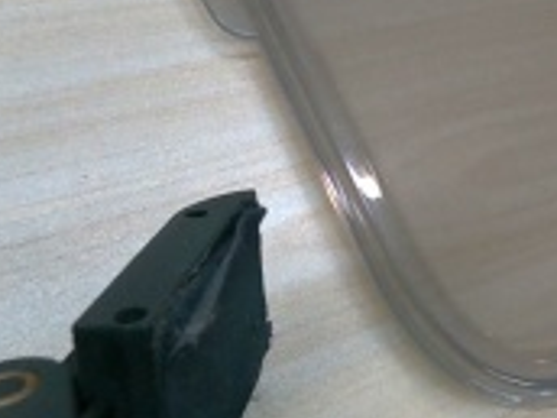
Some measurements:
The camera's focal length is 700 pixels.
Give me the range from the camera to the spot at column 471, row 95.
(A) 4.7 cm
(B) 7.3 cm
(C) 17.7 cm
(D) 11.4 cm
(C) 17.7 cm
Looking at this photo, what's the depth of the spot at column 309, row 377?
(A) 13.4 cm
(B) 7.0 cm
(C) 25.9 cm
(A) 13.4 cm
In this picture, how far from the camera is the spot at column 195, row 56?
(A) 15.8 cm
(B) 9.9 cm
(A) 15.8 cm
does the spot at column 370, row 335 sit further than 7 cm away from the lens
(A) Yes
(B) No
(A) Yes
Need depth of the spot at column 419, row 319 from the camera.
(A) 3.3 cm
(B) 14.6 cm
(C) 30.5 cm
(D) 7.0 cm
(B) 14.6 cm
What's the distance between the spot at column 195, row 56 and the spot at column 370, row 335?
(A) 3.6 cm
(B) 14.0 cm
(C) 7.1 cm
(C) 7.1 cm
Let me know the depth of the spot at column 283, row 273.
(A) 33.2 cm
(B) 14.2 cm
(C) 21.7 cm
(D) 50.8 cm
(B) 14.2 cm
